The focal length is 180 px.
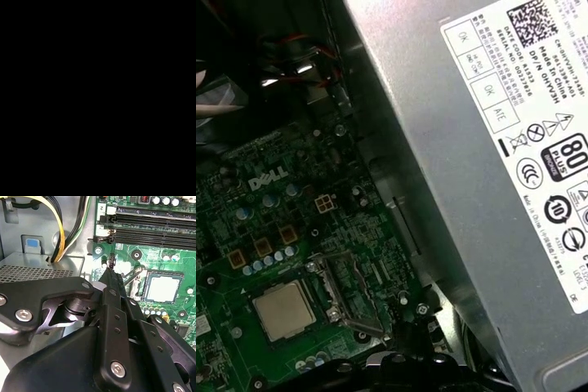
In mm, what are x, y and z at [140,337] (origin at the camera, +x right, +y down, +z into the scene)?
(22, 23, 94)

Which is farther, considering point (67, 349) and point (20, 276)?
point (20, 276)

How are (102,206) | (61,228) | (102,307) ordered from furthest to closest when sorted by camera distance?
1. (102,206)
2. (61,228)
3. (102,307)

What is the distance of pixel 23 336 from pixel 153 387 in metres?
0.053

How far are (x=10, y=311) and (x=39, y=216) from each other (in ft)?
0.528

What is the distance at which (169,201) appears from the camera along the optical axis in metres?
0.164

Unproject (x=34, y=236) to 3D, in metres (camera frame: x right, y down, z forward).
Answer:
(-0.073, -0.067, 0.209)

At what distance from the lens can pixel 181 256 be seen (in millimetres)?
203

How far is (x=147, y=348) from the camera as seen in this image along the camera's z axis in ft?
0.275

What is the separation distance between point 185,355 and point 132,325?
0.105 feet

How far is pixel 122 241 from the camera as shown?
0.194 m

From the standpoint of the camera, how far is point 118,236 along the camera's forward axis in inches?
7.55

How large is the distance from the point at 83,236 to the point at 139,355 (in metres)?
0.157

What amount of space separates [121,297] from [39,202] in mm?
139

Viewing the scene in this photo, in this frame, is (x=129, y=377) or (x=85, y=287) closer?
(x=129, y=377)

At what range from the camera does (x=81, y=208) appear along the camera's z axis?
17.9 centimetres

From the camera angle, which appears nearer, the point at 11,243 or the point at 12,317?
the point at 12,317

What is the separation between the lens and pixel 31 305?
7.6cm

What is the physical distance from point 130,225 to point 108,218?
2.9cm

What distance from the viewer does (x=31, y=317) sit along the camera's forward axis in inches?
2.79

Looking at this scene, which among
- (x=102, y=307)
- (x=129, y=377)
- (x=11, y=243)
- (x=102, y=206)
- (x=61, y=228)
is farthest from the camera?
(x=11, y=243)

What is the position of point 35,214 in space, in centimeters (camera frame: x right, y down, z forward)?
(-6.8, -8.7, 19.7)

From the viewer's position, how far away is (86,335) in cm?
8.2
